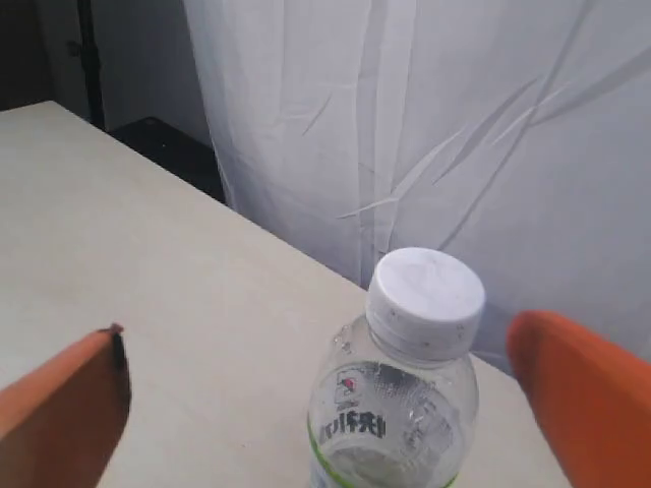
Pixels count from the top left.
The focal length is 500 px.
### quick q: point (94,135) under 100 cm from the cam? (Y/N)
Y.

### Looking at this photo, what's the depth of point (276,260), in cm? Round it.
~53 cm.

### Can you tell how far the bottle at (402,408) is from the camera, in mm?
~187 mm.

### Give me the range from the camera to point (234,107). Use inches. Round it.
~25 in.

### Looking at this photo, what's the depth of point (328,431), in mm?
~207 mm.

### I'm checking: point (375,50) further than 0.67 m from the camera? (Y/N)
N.

